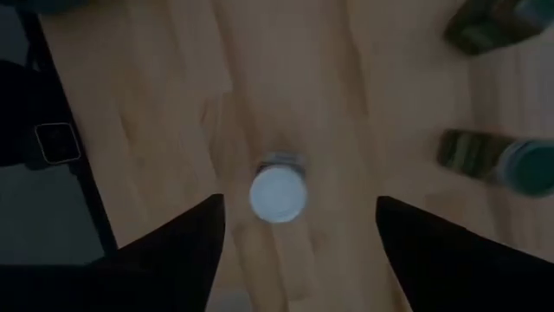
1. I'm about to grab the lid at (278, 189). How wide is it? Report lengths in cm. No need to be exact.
4 cm
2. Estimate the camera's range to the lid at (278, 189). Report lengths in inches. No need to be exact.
9 in
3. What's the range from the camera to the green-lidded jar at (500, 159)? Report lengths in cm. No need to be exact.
22 cm
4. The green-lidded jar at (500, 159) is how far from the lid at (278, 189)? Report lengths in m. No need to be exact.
0.18 m
